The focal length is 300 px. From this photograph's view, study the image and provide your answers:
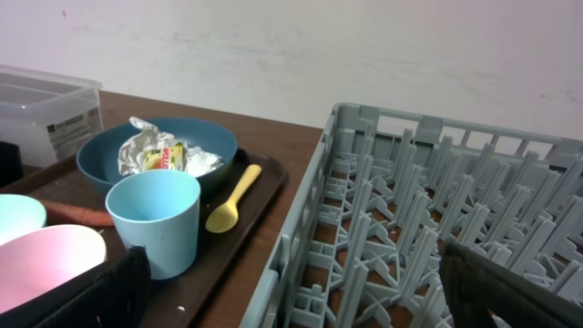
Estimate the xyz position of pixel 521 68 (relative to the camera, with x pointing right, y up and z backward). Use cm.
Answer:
(38.9, 15.7, -48.9)

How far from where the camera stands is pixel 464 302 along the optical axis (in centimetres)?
8.4

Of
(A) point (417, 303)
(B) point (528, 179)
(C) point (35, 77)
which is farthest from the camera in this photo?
(C) point (35, 77)

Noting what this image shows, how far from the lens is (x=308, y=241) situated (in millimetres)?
292

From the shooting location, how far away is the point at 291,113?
2.063 ft

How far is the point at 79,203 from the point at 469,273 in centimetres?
41.3

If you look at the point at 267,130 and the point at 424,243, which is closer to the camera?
the point at 424,243

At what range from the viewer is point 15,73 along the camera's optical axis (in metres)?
0.504

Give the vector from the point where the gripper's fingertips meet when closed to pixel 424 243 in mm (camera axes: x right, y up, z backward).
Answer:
(111, -31, -144)

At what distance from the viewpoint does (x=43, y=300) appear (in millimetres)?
62

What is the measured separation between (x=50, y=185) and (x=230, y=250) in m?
0.268

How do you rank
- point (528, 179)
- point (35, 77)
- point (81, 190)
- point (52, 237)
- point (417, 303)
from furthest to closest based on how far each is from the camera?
point (35, 77) → point (528, 179) → point (81, 190) → point (417, 303) → point (52, 237)

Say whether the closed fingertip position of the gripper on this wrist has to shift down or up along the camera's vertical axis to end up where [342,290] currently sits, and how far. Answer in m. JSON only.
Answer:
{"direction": "down", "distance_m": 0.087}

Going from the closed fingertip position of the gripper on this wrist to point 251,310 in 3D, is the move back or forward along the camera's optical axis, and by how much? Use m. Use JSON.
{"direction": "forward", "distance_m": 0.062}

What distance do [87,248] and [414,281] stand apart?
264 mm

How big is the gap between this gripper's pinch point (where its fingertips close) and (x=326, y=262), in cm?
22.1

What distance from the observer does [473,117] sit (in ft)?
1.784

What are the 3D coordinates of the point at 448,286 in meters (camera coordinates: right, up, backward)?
(0.050, -0.039, -0.092)

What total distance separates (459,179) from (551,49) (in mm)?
255

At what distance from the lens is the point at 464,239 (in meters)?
0.298

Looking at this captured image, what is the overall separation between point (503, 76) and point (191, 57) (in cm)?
59.1

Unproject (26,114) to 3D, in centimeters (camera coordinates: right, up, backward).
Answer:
(-32.7, 6.0, -36.5)

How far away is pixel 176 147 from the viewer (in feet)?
1.323

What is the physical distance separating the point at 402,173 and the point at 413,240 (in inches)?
4.07

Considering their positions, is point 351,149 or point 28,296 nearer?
point 28,296

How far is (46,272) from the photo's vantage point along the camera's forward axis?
0.216 metres

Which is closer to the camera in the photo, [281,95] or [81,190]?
[81,190]
